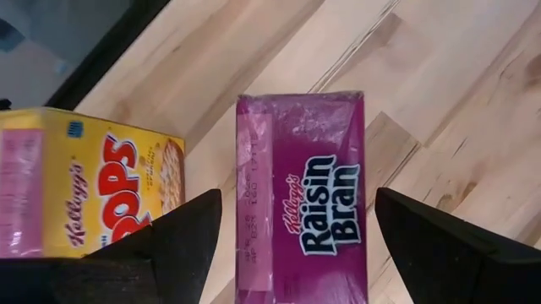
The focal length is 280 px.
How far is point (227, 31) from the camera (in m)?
0.219
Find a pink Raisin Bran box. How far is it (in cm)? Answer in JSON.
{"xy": [301, 233], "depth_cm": 8.3}
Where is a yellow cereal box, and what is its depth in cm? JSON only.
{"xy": [93, 170], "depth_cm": 11.8}
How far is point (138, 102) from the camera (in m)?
0.220
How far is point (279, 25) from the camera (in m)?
0.217
